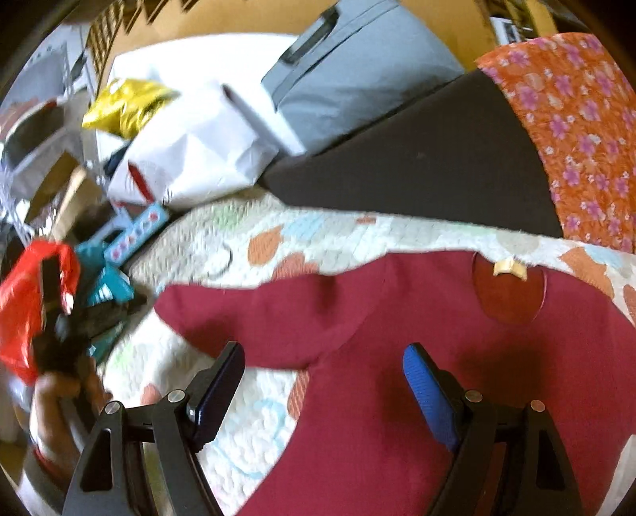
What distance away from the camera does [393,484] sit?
0.139m

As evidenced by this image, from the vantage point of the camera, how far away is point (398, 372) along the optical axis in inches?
8.34

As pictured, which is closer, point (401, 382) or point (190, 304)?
point (401, 382)

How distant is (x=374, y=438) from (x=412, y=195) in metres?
0.368

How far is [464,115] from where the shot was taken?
240 mm

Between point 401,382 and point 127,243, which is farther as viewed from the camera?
point 127,243

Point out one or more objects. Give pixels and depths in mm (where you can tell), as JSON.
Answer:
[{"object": "maroon shirt", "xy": [457, 357], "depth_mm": 198}, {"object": "quilt", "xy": [247, 429], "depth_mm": 228}, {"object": "dark cushion", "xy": [417, 167], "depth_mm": 345}, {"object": "red bag", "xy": [24, 302]}]

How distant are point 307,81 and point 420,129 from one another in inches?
9.51

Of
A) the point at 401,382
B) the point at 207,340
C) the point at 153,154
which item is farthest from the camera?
the point at 153,154

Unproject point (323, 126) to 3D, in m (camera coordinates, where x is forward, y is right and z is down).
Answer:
(0.402, 0.007, -0.299)

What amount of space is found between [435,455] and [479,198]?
356 millimetres

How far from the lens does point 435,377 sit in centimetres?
8.0

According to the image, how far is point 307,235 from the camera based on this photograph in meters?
0.429

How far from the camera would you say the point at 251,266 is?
0.418m

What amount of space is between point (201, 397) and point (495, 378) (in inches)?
8.97

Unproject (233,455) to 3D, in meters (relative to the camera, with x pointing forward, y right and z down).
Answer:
(0.205, -0.095, 0.190)

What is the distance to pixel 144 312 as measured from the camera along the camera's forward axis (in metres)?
0.429

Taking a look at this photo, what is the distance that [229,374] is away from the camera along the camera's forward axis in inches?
3.58
